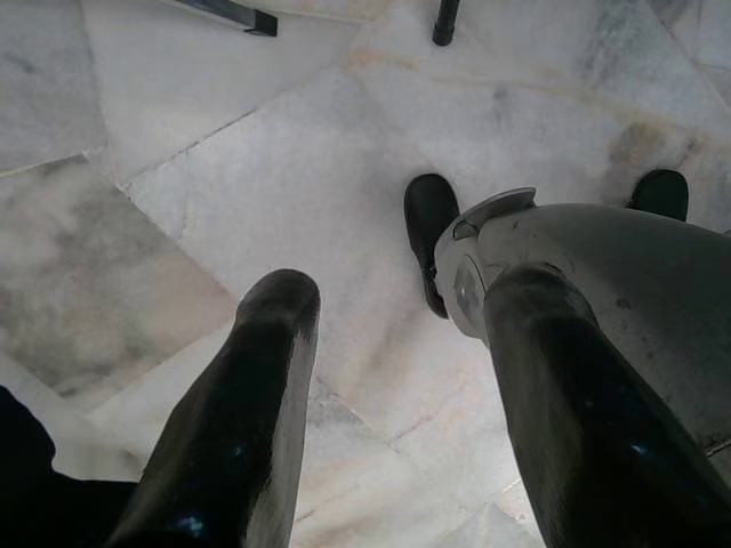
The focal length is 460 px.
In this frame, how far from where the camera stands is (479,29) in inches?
21.94

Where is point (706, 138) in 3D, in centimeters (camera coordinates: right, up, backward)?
(43.5, 17.2, -58.7)

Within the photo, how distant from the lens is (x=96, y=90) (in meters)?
0.575

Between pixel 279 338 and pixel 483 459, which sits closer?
pixel 279 338

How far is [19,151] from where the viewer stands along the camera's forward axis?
59.3 cm

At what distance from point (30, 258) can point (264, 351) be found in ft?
2.348

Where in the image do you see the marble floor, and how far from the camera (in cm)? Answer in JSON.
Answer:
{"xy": [286, 170], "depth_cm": 60.0}

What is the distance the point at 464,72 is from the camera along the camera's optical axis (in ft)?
1.872

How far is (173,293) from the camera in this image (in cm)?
63.9

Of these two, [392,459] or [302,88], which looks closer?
[302,88]

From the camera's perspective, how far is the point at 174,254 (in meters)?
0.626

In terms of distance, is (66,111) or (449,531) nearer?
(66,111)

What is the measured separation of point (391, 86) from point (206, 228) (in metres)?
0.304

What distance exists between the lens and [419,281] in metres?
0.632

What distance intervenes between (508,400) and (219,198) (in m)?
0.575

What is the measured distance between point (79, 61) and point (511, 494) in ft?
2.803

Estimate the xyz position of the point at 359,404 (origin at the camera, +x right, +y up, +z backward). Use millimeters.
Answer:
(-11, -192, -671)

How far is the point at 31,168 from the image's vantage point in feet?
1.964
